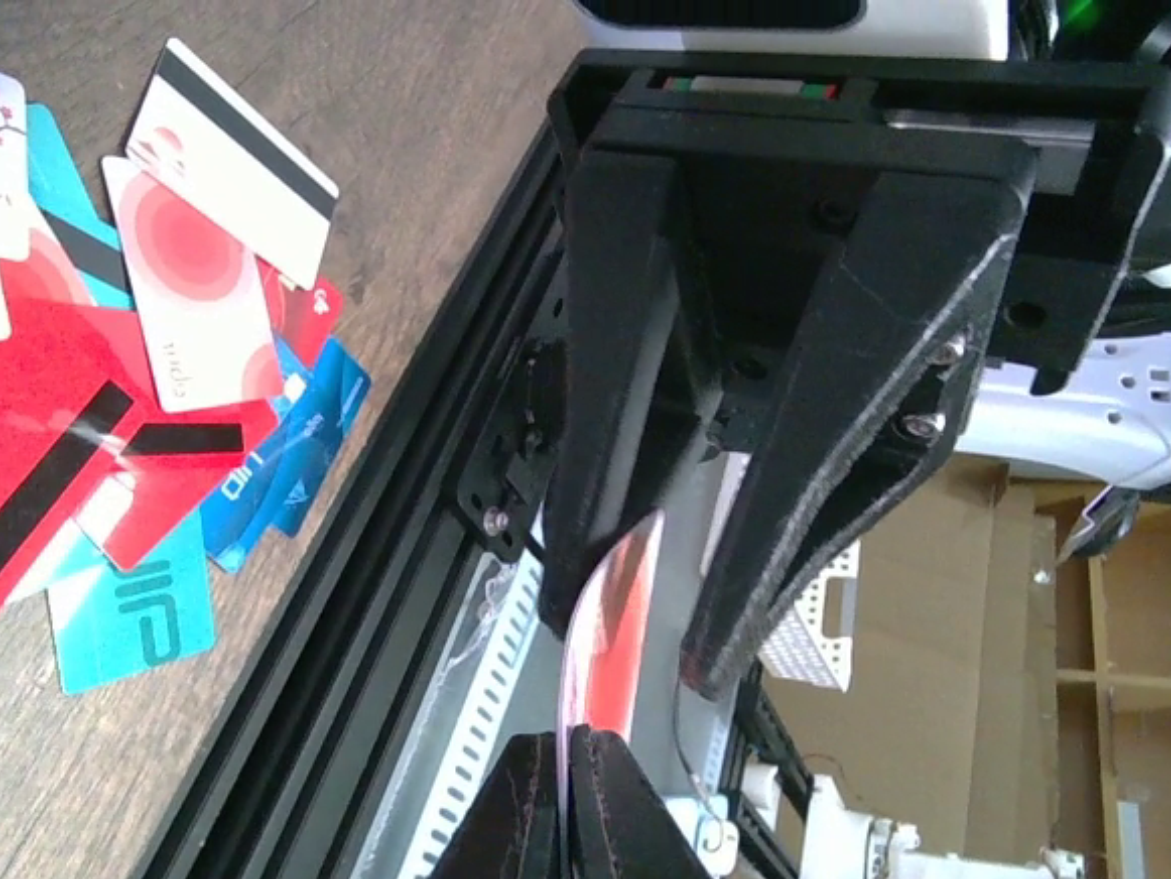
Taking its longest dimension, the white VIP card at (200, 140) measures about 3.3 inches.
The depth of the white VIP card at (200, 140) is 11.3 inches.
